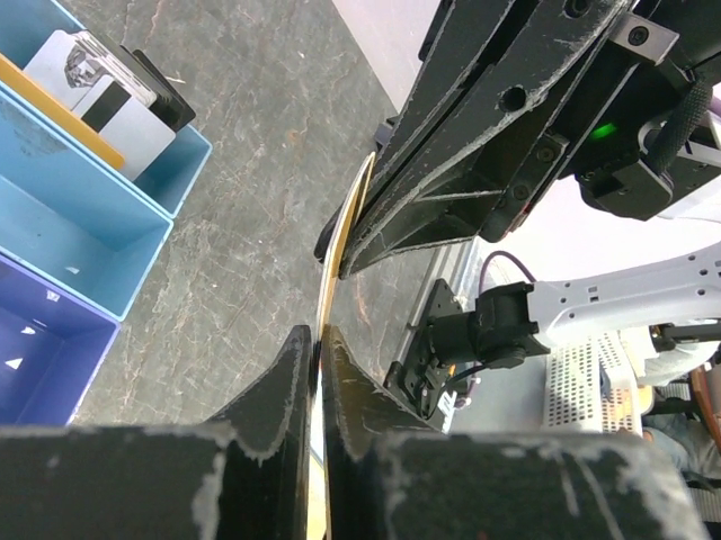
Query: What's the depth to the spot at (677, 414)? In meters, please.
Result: I'd estimate 3.233 meters.
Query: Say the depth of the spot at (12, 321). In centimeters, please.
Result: That's 26.8 centimeters.
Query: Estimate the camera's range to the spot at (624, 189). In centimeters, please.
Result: Somewhere near 28.6 centimeters.
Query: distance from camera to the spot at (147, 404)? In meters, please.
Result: Around 0.327 meters.
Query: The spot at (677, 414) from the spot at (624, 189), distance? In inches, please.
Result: It comes to 142.2 inches.
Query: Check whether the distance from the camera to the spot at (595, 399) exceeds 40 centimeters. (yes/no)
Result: yes
